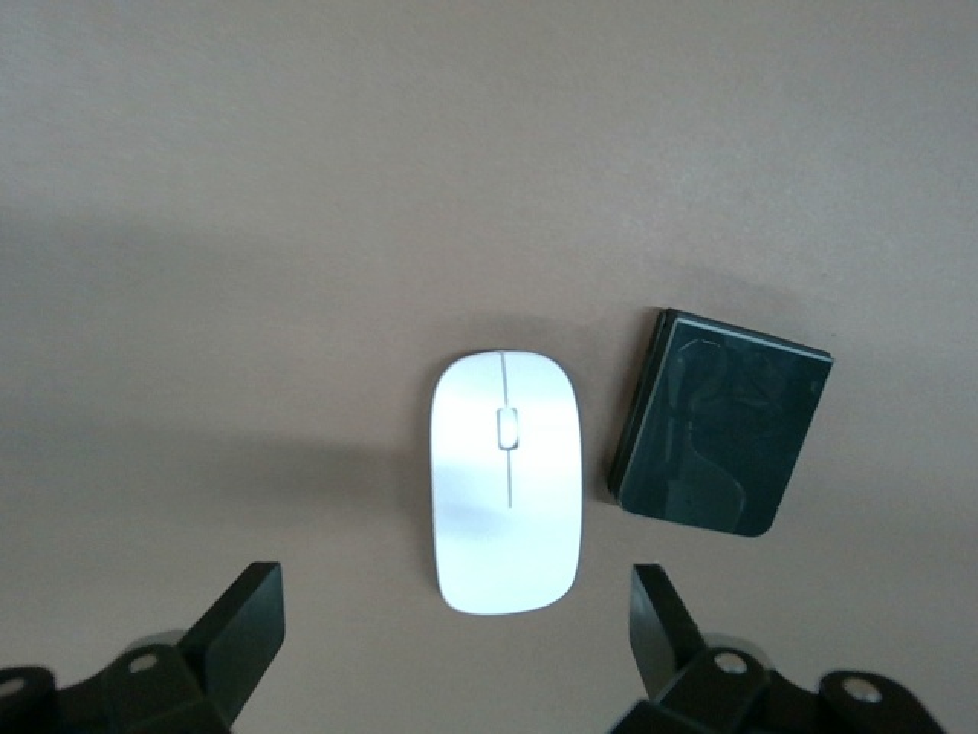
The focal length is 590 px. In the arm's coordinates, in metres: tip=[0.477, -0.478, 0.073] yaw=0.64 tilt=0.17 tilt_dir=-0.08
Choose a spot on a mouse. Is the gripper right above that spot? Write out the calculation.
Mouse: at (508, 497)
Spot straight below the gripper: (447, 517)
Error right in the image ≈ 0.023 m
Error up in the image ≈ 0.007 m
Image right, in the arm's axes = (cos(yaw), sin(yaw)) = (cos(0.64), sin(0.64)) = (0.802, 0.597)
Image up, in the arm's axes = (-sin(yaw), cos(yaw)) = (-0.597, 0.802)
Move = error right * image right + error up * image up = 0.023 * (0.802, 0.597) + 0.007 * (-0.597, 0.802) = (0.014, 0.019) m
New position = tip + move = (0.477, -0.478) + (0.014, 0.019) = (0.491, -0.459) m
Distance to move = sqrt(0.014^2 + 0.019^2) = 0.024 m
Lined up (within 0.02 m)? 0.024 >= 0.02, so no
